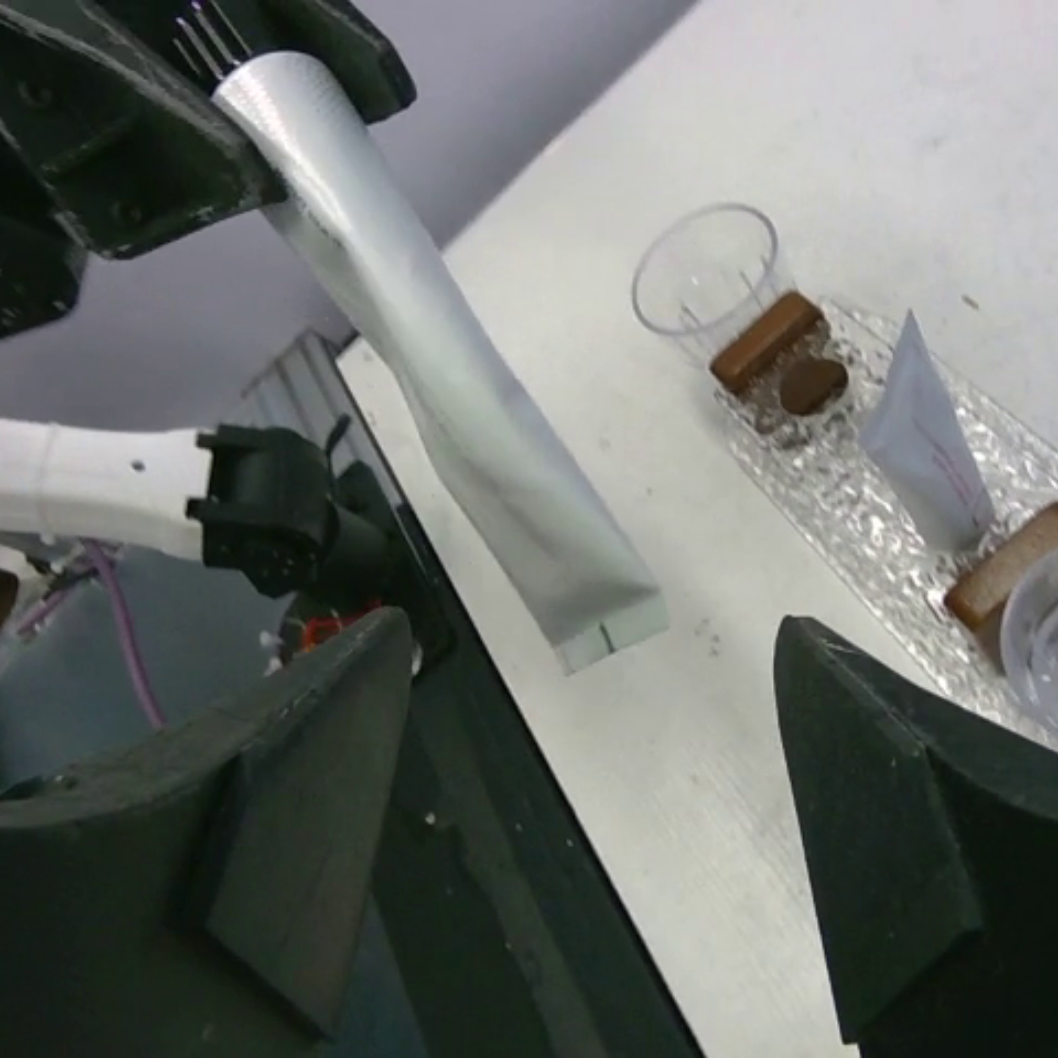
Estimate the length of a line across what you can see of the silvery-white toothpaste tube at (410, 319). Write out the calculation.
Physical size ≈ 14.0 cm
Edges: (246, 62), (619, 647)
Size in pixels = √((619 - 246)² + (647 - 62)²) = 694 px
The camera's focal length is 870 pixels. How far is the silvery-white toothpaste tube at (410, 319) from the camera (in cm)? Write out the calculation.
Distance = focal length × physical size / size in pixels = 870 × 14.0 / 694 = 17.6 cm
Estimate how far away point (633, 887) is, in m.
0.440
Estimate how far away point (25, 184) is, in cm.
29.7
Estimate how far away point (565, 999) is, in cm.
43.3
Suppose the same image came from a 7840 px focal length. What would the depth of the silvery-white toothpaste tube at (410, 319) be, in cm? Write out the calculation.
Distance = focal length × physical size / size in pixels = 7840 × 14.0 / 694 = 158.2 cm
